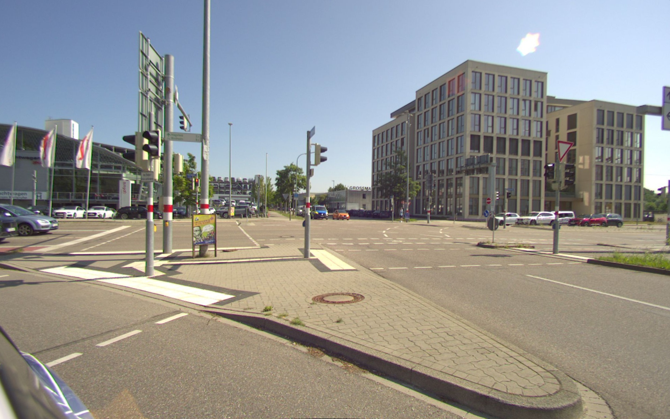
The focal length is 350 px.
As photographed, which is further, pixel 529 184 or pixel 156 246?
pixel 529 184

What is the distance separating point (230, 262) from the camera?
9573 mm

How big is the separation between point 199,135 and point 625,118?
87553 mm

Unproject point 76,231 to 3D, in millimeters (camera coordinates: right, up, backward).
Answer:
(-14314, -1261, -19673)

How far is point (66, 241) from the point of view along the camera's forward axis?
50.1 ft

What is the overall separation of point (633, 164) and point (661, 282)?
83.7 meters

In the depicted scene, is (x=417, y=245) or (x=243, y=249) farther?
(x=417, y=245)

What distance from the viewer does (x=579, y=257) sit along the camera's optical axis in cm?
1141

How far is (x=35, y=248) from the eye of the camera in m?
13.0

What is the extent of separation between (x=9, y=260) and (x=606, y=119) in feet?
288

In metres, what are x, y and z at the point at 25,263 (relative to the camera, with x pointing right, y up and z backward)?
(-8.00, -1.42, -9.15)

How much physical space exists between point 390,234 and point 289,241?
25.9ft

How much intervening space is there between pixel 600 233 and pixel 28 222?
3914 cm

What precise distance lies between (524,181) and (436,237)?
52152mm

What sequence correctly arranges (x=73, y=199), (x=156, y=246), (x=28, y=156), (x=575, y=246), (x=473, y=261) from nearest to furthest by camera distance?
(x=473, y=261)
(x=156, y=246)
(x=575, y=246)
(x=28, y=156)
(x=73, y=199)

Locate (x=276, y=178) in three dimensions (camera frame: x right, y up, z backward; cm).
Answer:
(-831, 447, -5389)

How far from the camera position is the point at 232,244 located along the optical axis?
47.0 feet

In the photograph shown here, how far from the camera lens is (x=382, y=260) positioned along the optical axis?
1013 cm

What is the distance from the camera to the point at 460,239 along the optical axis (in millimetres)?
19063

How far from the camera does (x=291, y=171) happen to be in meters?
52.0

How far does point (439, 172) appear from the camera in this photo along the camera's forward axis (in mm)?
67009

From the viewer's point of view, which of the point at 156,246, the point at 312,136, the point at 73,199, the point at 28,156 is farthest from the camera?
the point at 73,199

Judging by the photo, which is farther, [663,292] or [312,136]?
[312,136]
